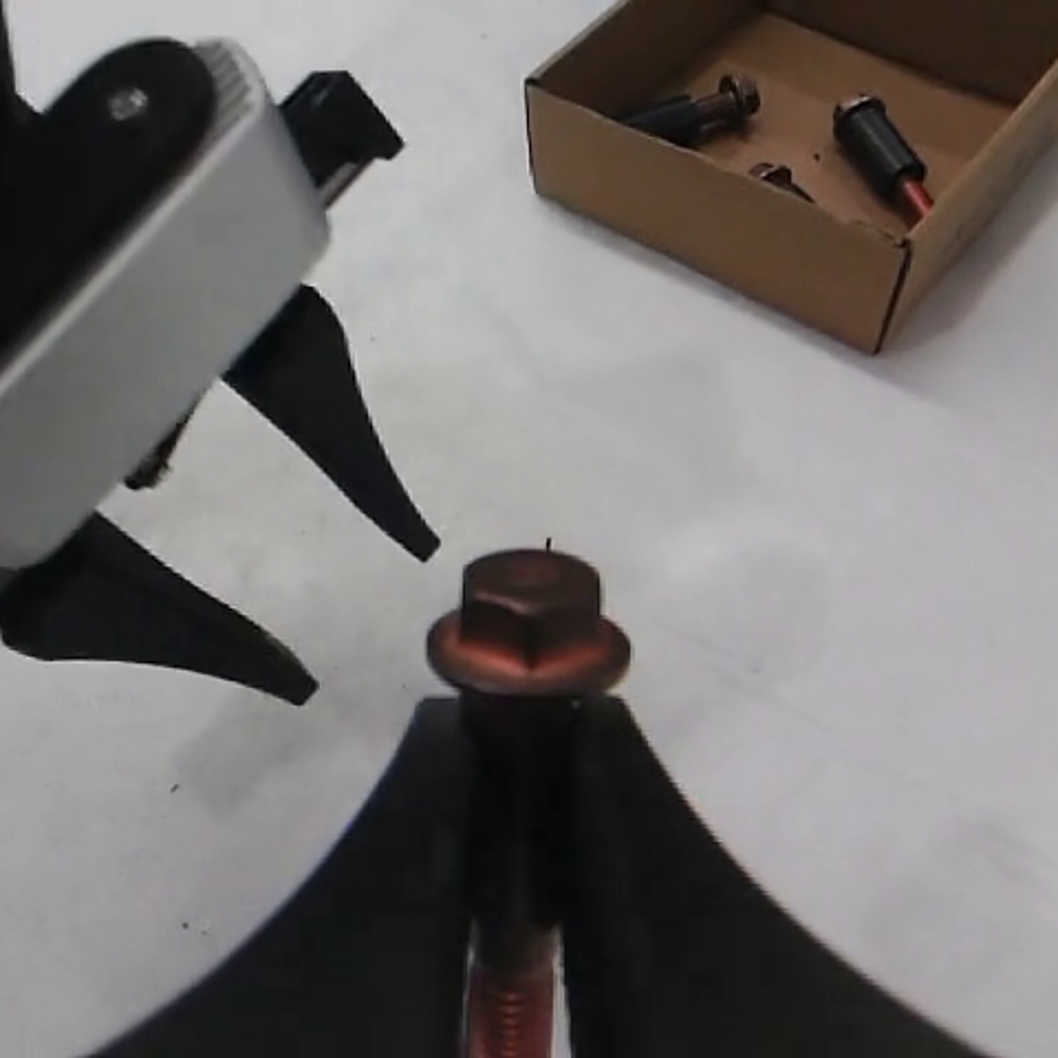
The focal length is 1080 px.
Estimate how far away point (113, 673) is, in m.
0.313
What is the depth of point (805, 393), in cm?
35.4
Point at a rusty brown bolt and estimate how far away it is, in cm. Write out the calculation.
Position in the image: (527, 633)
Endpoints: (439, 623), (611, 623)
Apparent span = 611 - 439 = 172 px
Real span ≈ 1.7 cm
Depth = focal length · real span / apparent span = 1080 · 1.7 / 172 = 10.7 cm
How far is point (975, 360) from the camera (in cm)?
35.7
